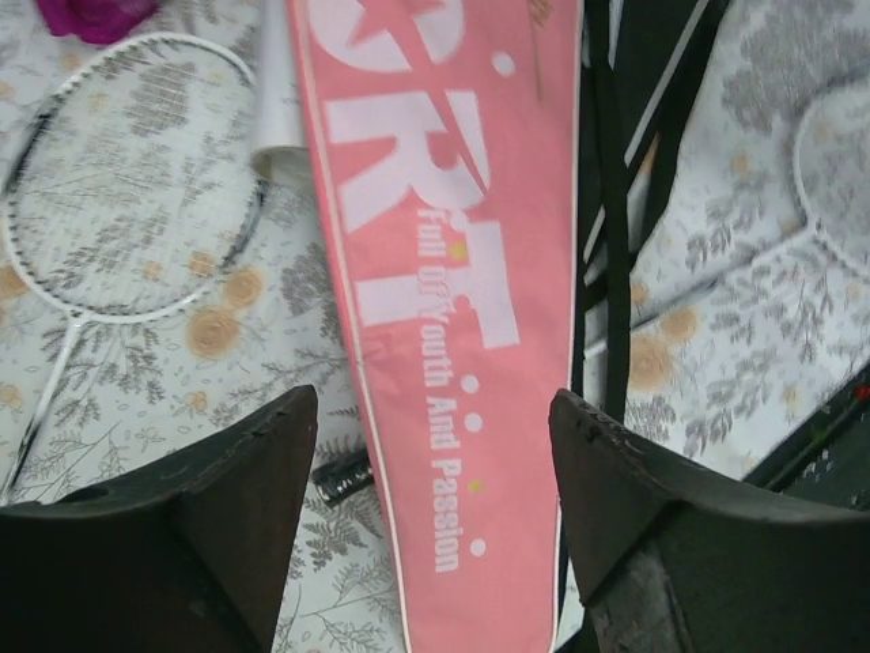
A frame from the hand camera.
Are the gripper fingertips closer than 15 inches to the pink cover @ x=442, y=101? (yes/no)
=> yes
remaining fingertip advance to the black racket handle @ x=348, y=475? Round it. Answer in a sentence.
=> The forward distance from the fingertips along the approach axis to the black racket handle @ x=348, y=475 is 8 centimeters.
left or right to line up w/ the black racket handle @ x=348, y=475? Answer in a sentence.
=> With respect to the fingers, the black racket handle @ x=348, y=475 is located on the left.
